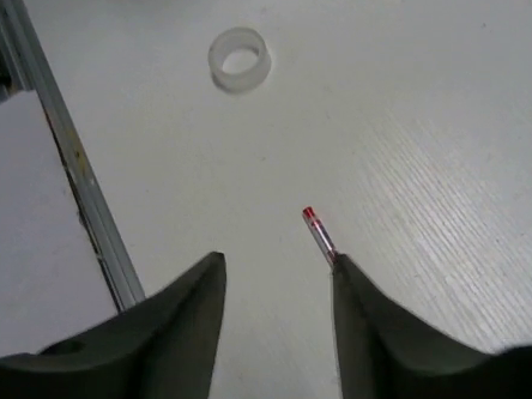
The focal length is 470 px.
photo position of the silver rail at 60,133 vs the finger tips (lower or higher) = higher
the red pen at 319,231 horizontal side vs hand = right
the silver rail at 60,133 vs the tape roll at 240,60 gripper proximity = the tape roll
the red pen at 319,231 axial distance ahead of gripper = 0.13 metres
